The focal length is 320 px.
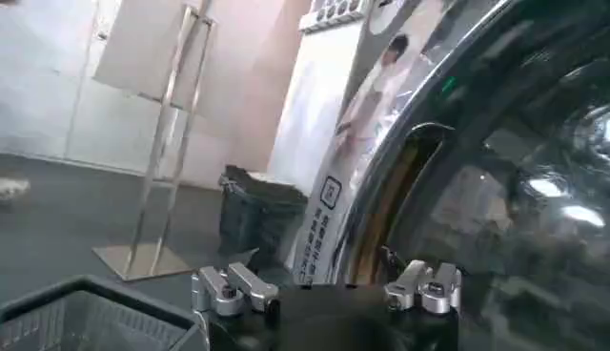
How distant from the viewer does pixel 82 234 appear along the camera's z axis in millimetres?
1472

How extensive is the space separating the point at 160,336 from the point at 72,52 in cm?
287.4

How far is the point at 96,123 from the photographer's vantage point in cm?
278.5

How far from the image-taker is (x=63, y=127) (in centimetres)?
264.8

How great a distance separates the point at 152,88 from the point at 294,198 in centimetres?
85.7

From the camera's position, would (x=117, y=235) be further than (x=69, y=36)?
No

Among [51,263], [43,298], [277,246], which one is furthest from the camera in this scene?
[277,246]

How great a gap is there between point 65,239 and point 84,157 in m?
1.748

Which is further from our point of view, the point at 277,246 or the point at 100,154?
the point at 100,154

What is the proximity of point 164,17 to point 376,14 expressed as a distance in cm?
106.3

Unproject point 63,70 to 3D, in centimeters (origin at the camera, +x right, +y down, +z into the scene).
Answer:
(-201.7, -91.5, 256.3)

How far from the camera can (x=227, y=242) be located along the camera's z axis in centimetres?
171.1

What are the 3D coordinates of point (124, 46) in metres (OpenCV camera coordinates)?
(-0.623, -0.456, 1.055)

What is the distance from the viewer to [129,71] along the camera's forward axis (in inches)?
42.93

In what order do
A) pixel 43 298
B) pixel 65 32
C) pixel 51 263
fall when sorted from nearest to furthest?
pixel 43 298, pixel 51 263, pixel 65 32

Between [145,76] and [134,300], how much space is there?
814 millimetres

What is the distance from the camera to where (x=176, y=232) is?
6.040 ft

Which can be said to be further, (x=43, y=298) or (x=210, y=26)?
(x=210, y=26)

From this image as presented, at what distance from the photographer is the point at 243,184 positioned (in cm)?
164.1

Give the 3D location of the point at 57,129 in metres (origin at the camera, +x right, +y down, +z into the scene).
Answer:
(-2.117, -0.442, 2.629)

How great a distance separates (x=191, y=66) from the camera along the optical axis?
1235 millimetres

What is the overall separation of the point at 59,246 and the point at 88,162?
1.833m

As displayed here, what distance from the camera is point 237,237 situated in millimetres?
1601
